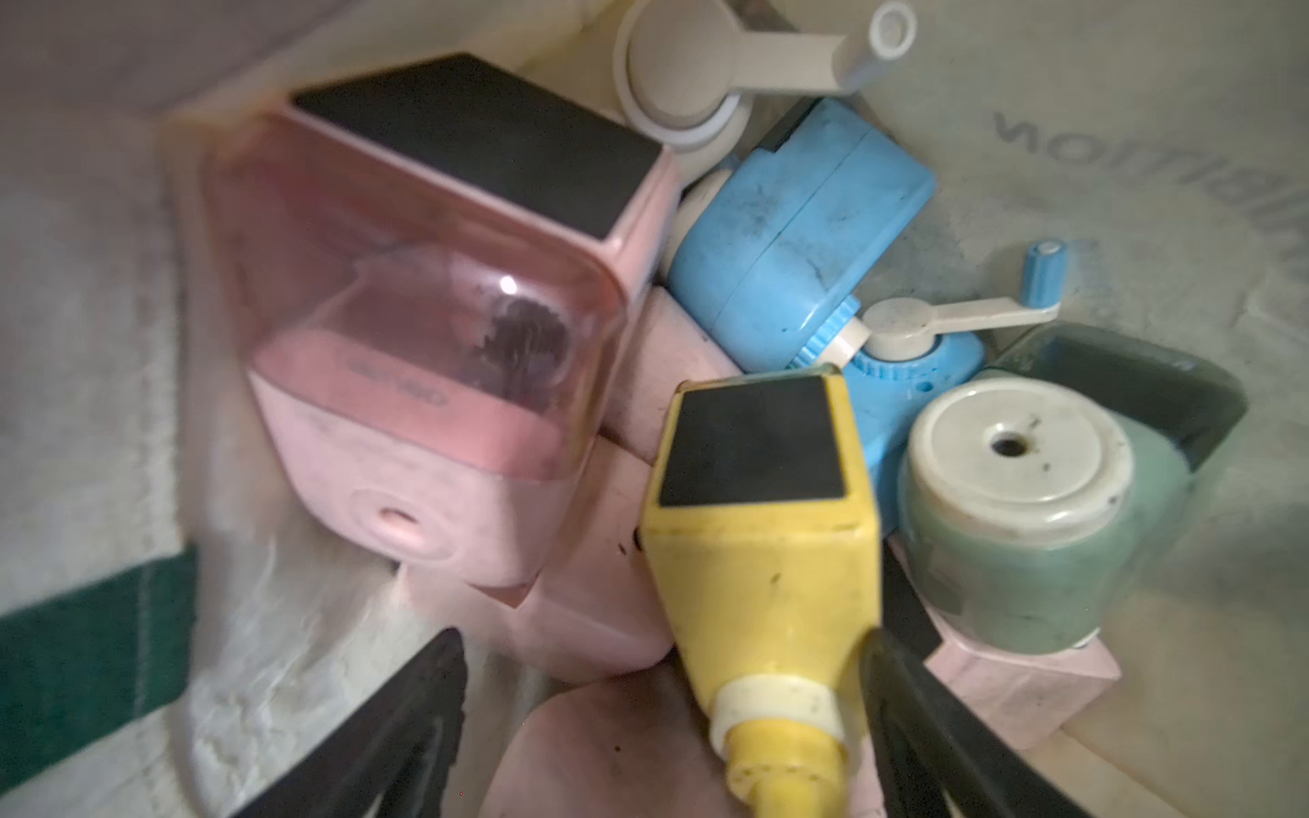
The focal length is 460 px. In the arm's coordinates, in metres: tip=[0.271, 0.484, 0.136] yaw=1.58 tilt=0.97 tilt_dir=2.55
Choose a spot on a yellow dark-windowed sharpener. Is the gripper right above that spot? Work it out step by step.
Yellow dark-windowed sharpener: pixel (761, 538)
Going straight down, the gripper lands at: (554, 628)
Offset right in the picture ≈ 0.002 m
Offset up in the picture ≈ 0.023 m
Picture right, in the arm's axes = (cos(yaw), sin(yaw)) = (cos(1.58), sin(1.58)) = (-0.009, 1.000)
Picture up, in the arm's axes = (-sin(yaw), cos(yaw)) = (-1.000, -0.009)
Move = offset right · picture right + offset up · picture up = 0.002 · (-0.009, 1.000) + 0.023 · (-1.000, -0.009) = (-0.023, 0.002) m
New position = tip + move = (0.271, 0.484) + (-0.023, 0.002) = (0.248, 0.486) m
Length of the move = √((-0.023)² + 0.002²) = 0.023 m
Lined up (within 0.02 m)? 0.023 ≥ 0.02, so no
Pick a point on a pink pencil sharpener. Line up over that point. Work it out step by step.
Pink pencil sharpener: pixel (438, 217)
Going straight down, the gripper lands at: (554, 628)
Offset right in the picture ≈ -0.056 m
Offset up in the picture ≈ 0.064 m
Picture right, in the arm's axes = (cos(yaw), sin(yaw)) = (cos(1.58), sin(1.58)) = (-0.009, 1.000)
Picture up, in the arm's axes = (-sin(yaw), cos(yaw)) = (-1.000, -0.009)
Move = offset right · picture right + offset up · picture up = -0.056 · (-0.009, 1.000) + 0.064 · (-1.000, -0.009) = (-0.063, -0.057) m
New position = tip + move = (0.271, 0.484) + (-0.063, -0.057) = (0.208, 0.427) m
Length of the move = √((-0.063)² + (-0.057)²) = 0.085 m
Lined up already (within 0.02 m)? 0.085 ≥ 0.02, so no
